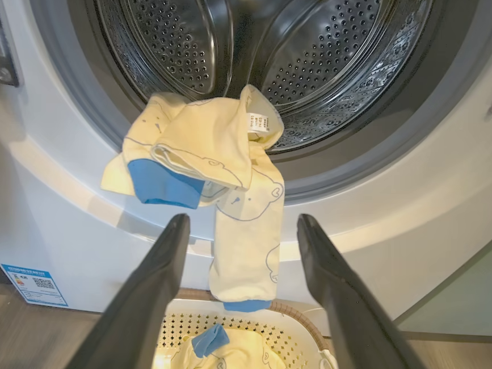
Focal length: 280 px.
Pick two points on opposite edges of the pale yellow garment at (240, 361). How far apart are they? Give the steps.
True span ≈ 17.2 cm
Edges: (171, 361), (282, 361)
Span in the image = 282 − 171 = 111 px
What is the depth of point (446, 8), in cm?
20.2
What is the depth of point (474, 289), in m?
0.377
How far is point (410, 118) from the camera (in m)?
0.231
